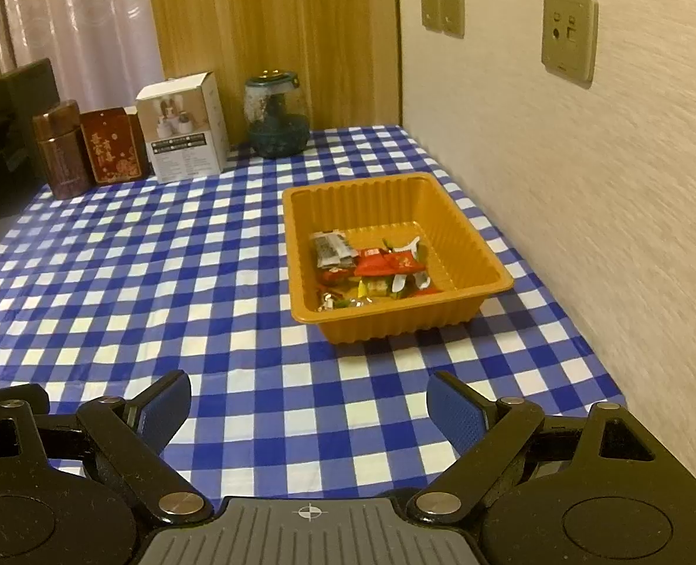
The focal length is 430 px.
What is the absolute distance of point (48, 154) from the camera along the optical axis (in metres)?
0.724

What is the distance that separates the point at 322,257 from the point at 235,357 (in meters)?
0.164

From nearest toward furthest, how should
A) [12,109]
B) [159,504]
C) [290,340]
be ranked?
1. [159,504]
2. [290,340]
3. [12,109]

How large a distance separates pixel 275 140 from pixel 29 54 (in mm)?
1423

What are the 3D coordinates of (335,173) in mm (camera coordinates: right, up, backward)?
(-21, 199, -784)

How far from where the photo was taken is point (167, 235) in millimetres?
649

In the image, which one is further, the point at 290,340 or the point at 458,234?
the point at 458,234

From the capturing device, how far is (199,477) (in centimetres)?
32.9

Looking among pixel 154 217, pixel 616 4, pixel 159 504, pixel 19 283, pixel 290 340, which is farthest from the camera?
pixel 154 217

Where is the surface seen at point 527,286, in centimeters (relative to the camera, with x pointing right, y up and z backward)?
(22.0, -0.6, -50.6)

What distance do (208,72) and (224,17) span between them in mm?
127

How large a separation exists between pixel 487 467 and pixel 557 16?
0.462 metres

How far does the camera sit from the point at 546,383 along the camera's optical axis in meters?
0.392

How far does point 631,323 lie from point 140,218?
737mm

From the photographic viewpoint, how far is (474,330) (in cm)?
45.7

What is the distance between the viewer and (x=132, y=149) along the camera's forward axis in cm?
78.0

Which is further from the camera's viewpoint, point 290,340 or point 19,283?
point 19,283

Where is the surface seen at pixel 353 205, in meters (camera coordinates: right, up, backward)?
(0.008, 0.108, -0.612)

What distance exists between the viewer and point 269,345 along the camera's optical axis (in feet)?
1.492

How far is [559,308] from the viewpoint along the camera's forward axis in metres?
0.472

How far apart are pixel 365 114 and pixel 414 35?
228 mm

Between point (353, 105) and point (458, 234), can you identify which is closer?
point (458, 234)

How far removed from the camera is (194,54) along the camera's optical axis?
0.782 meters
